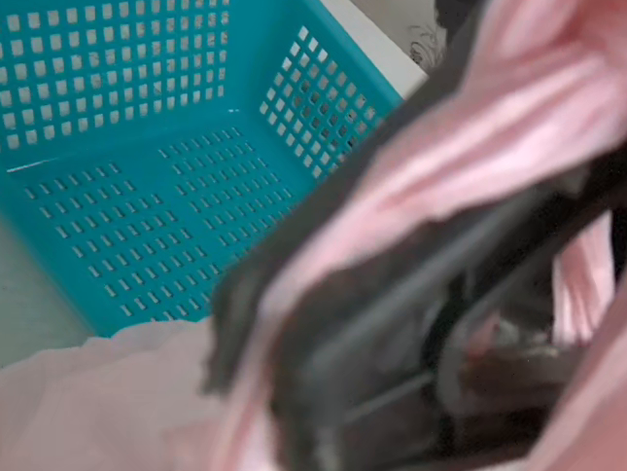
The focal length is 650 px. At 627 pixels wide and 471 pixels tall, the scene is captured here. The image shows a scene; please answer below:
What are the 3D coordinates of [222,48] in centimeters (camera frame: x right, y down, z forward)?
(-5.7, -12.5, 55.5)

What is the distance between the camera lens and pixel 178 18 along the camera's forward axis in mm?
518

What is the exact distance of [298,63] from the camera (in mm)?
552

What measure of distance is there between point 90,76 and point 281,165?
136 mm

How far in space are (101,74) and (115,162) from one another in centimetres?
5.4

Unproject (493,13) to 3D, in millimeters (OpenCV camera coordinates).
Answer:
(15, -17, 54)

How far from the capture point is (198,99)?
1.851 feet

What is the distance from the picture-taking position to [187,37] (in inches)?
20.85

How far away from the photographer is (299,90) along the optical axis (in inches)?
22.02

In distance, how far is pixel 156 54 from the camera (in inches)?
20.56

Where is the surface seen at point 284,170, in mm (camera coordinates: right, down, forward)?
(-16, -45, 567)

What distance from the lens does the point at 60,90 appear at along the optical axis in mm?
493

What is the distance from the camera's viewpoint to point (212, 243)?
1.667 ft

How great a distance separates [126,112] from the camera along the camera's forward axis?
531 mm
